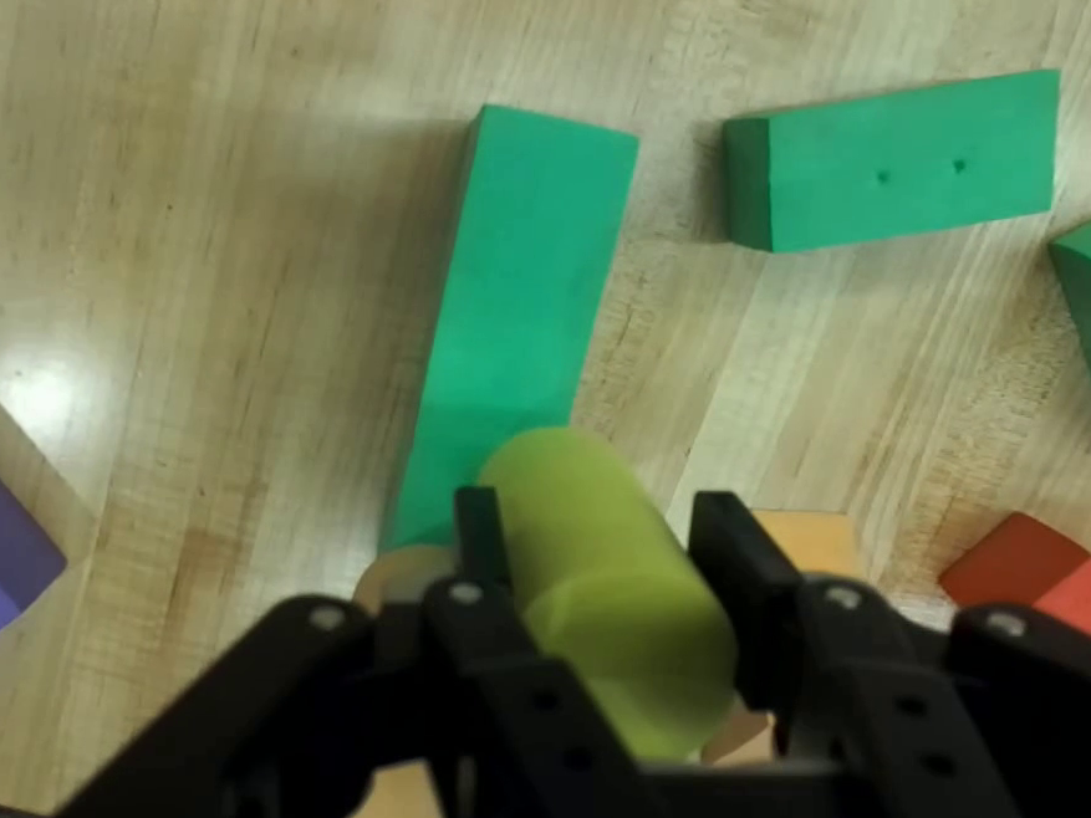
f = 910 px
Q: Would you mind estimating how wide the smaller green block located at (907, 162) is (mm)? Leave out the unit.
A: 38
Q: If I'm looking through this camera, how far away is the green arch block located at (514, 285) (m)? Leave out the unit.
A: 0.215
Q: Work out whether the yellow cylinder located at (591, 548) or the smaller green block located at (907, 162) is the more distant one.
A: smaller green block
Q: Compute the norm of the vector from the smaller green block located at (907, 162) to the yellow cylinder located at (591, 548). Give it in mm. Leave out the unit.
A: 167
